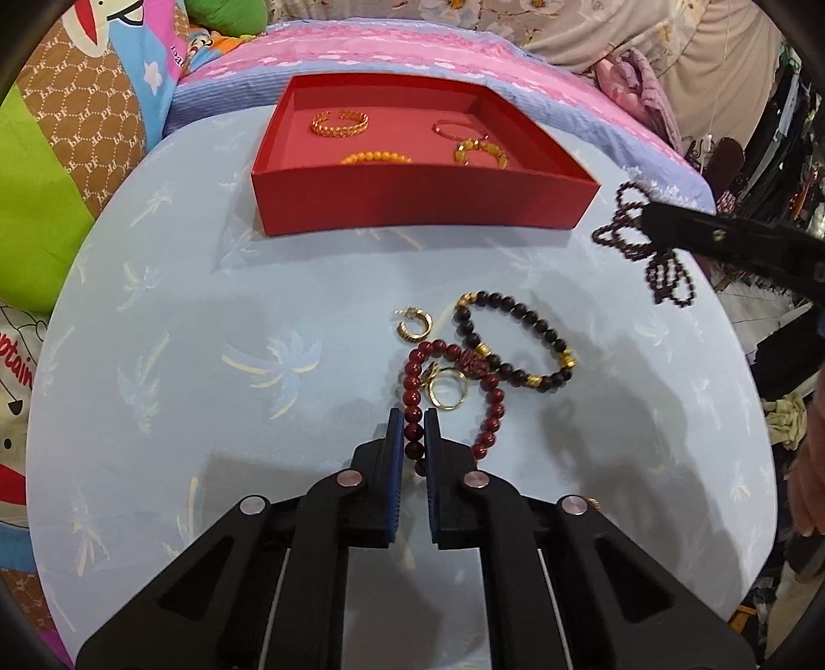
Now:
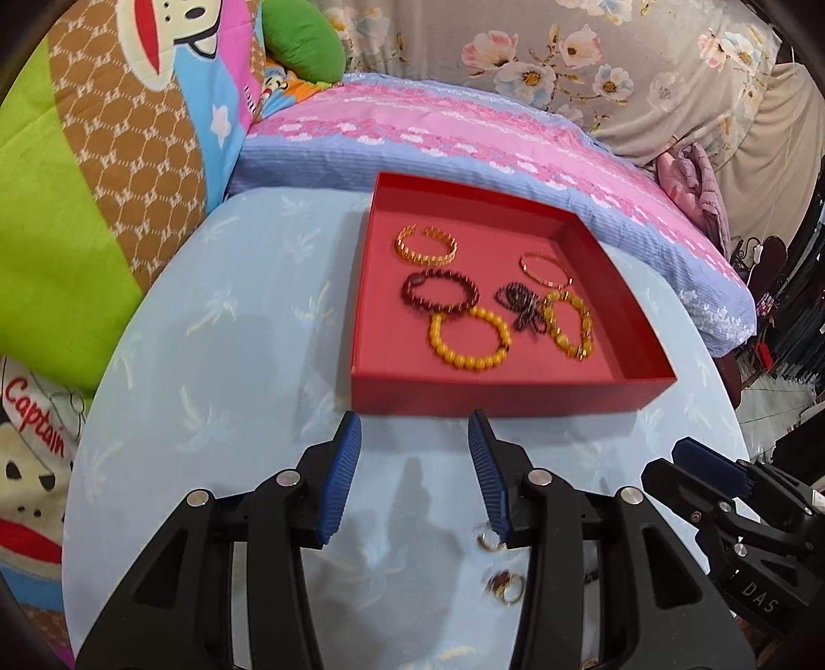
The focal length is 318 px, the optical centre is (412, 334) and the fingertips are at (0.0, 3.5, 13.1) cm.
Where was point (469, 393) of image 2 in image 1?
[378, 186]
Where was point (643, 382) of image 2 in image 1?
[556, 176]
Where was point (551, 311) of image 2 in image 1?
[465, 155]
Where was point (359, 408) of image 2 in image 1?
[270, 228]
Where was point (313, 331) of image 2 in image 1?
[236, 192]
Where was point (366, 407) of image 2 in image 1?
[278, 225]
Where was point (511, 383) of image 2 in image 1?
[417, 164]
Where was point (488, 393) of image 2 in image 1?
[396, 184]
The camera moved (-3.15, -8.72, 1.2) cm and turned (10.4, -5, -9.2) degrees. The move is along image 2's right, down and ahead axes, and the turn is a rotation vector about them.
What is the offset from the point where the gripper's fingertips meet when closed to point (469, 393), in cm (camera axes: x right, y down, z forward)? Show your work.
Match in image 1: (378, 186)
Lens distortion: too large to triangulate
Depth by eye ~ 16.4 cm
Right of the camera = (x - centre x) * depth / focal length = (469 - 412) * 16.4 / 318 = 2.9 cm
Down from the camera = (y - centre y) * depth / focal length = (393 - 334) * 16.4 / 318 = 3.0 cm
Offset = (right, down, depth) - fingertips = (2.9, 3.0, 16.4) - (0.0, 3.5, 13.1) = (2.9, -0.5, 3.3) cm
Between the fingers? no
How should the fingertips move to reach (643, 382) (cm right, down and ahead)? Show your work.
Match in image 1: (556, 176)
Lens distortion: too large to triangulate
Depth by eye ~ 17.1 cm
Right of the camera ~ 15.6 cm
Down from the camera ~ 3.2 cm
Offset = (right, down, depth) - fingertips = (15.6, 3.2, 17.1) - (0.0, 3.5, 13.1) = (15.6, -0.3, 4.0) cm
Between the fingers? no
